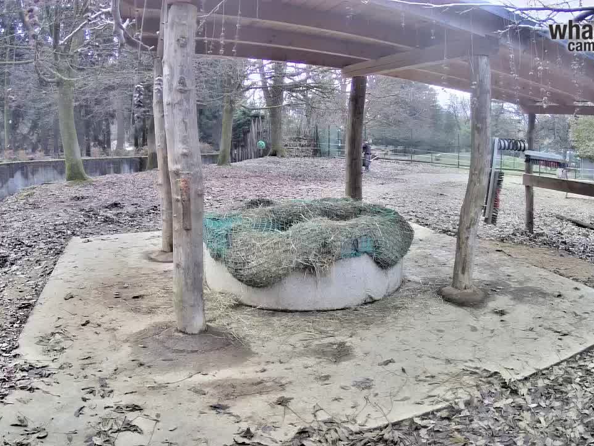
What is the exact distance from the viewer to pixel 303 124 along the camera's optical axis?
108 feet

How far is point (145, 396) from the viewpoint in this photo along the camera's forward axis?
12.6 feet

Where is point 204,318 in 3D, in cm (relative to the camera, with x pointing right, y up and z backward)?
(-84, -87, -498)

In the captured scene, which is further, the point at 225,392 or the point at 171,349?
the point at 171,349

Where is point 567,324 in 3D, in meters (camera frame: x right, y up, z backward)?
(2.67, -1.01, -5.69)

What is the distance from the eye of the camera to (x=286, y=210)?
7.14 m

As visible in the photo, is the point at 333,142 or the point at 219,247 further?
the point at 333,142

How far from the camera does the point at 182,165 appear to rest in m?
4.57

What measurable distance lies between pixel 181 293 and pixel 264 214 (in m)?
2.25

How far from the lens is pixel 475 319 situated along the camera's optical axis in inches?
226

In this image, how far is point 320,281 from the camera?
5.77 m

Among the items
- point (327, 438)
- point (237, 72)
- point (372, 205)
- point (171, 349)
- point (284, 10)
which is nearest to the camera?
point (327, 438)

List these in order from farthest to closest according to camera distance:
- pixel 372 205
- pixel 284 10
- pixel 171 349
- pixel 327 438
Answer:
pixel 372 205 > pixel 284 10 > pixel 171 349 > pixel 327 438

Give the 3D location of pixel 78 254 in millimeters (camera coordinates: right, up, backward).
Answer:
(-3173, -463, -7860)

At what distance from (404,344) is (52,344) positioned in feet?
10.2

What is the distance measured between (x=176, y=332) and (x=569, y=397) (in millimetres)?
3197

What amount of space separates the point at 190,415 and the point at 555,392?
2.74 meters

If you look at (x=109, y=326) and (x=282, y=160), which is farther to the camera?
(x=282, y=160)

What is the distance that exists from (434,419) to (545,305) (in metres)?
3.10

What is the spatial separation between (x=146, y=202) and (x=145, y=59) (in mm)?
3703

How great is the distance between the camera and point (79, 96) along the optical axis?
73.1ft

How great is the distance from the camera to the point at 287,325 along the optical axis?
5.39 metres

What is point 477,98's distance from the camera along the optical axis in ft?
20.4
